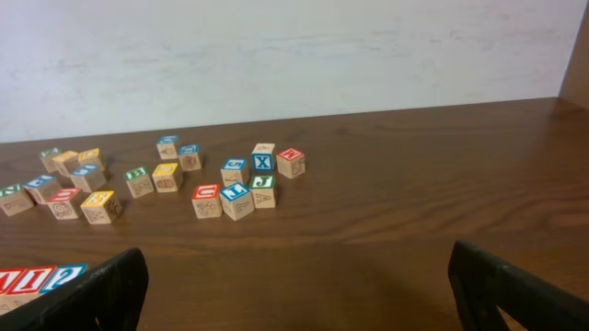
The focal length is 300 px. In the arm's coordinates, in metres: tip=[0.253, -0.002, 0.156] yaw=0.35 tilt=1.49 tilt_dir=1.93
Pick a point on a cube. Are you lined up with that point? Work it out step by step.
Cube: at (236, 194)
Going straight down, the gripper lands: below the picture
Error right in the picture ≈ -0.079 m
Error up in the picture ≈ 0.226 m
Picture right, in the arm's axes = (cos(yaw), sin(yaw)) = (cos(0.35), sin(0.35)) = (0.939, 0.343)
Picture up, in the arm's axes = (-sin(yaw), cos(yaw)) = (-0.343, 0.939)
Move = error right × picture right + error up × picture up = -0.079 × (0.939, 0.343) + 0.226 × (-0.343, 0.939) = (-0.152, 0.185) m
Target = tip + move = (0.253, -0.002) + (-0.152, 0.185) = (0.101, 0.183) m
Length of the move = √((-0.152)² + 0.185²) = 0.239 m
Lined up (within 0.02 m)? 0.239 ≥ 0.02, so no
